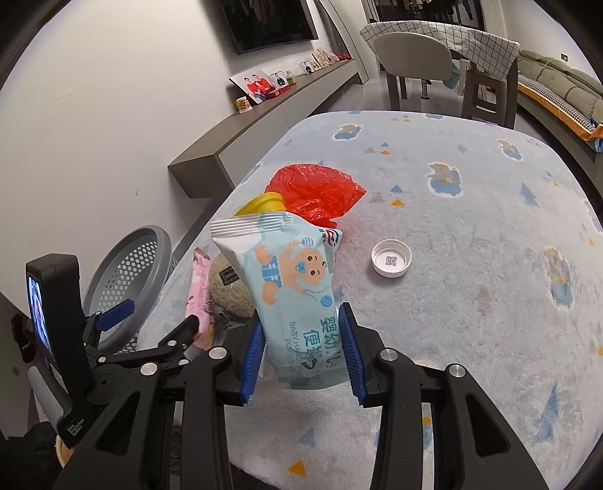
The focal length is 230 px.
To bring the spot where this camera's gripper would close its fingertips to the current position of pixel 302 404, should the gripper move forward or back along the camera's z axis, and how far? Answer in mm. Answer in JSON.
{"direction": "forward", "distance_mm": 34}

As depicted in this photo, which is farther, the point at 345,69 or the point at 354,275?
the point at 345,69

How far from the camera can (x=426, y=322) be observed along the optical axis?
6.94 inches

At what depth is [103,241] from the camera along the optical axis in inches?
24.98

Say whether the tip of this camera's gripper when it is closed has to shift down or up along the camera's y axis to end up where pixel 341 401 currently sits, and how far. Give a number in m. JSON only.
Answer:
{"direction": "down", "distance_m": 0.078}

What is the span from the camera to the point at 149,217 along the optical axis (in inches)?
31.97

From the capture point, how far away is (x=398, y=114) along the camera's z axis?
1.443ft

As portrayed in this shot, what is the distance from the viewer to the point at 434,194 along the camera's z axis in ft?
0.86

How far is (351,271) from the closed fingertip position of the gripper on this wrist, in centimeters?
11.3

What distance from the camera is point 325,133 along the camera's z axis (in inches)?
17.56

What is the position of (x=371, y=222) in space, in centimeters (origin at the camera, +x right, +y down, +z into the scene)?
(8.0, -4.1, 26.2)

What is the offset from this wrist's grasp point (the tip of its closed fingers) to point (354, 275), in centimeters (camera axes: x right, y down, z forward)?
(5.0, -1.9, 9.6)

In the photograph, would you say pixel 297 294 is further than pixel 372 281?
No

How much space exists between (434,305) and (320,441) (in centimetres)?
15.2

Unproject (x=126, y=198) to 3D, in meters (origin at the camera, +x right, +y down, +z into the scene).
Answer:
(-0.697, -0.233, 0.696)

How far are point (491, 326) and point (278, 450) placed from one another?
21.3 centimetres

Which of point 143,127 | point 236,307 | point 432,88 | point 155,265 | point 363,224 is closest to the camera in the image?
point 236,307

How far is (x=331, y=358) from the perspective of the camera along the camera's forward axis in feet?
0.33

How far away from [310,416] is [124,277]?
1.648 feet

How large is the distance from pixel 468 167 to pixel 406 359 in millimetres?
352

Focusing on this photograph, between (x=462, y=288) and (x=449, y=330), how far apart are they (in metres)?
0.05

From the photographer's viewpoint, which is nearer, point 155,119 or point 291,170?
point 291,170

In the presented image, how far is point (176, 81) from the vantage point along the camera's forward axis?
728 millimetres

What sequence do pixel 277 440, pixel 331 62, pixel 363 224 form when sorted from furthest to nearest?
pixel 331 62 > pixel 363 224 > pixel 277 440

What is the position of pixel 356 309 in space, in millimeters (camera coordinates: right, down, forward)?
(49, 47, 203)

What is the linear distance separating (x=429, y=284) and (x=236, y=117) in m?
1.19

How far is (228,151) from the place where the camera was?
0.77 m
